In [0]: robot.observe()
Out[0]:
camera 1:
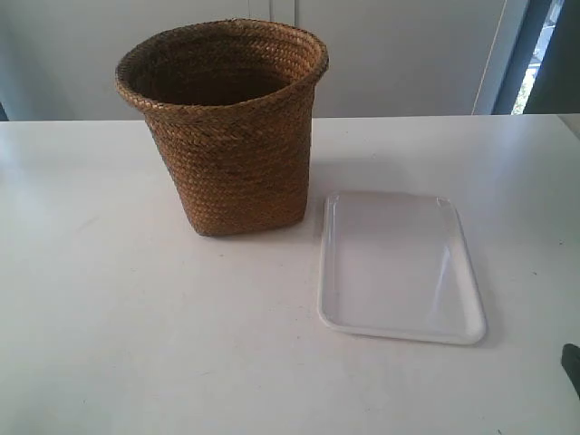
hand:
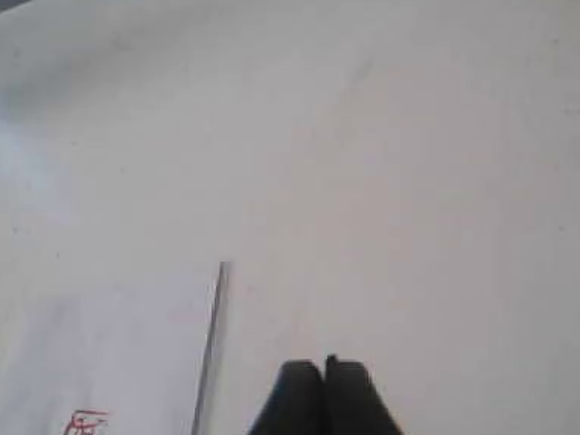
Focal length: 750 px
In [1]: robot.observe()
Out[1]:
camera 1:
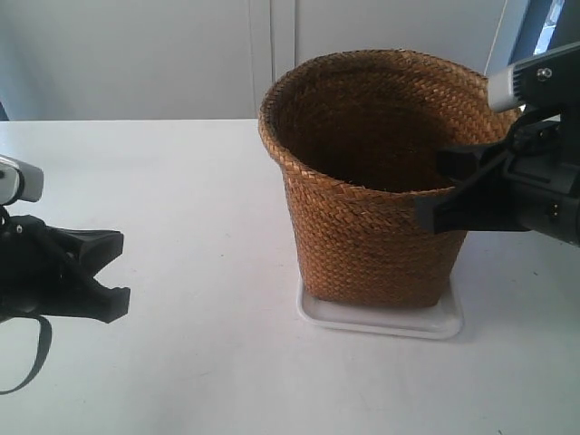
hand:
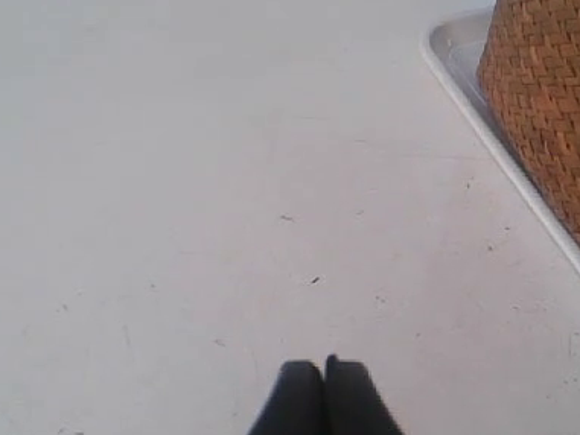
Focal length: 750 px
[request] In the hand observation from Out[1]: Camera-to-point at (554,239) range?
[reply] about 350mm
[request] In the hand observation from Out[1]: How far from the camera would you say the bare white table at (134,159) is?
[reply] about 394mm
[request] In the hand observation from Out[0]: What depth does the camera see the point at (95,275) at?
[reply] about 367mm
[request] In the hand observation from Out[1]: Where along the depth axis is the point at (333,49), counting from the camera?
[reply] about 459mm
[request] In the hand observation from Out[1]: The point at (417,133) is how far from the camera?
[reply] about 408mm
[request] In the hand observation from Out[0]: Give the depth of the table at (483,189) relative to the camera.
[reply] about 320mm
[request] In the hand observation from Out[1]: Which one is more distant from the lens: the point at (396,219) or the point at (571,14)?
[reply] the point at (396,219)
